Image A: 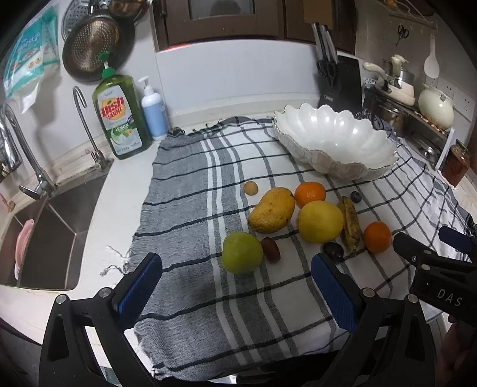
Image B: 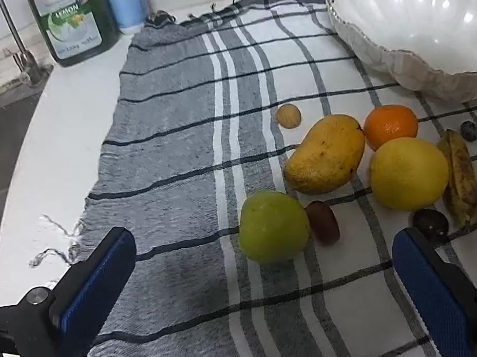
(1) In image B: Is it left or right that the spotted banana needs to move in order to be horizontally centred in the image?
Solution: left
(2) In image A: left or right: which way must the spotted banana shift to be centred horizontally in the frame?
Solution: left
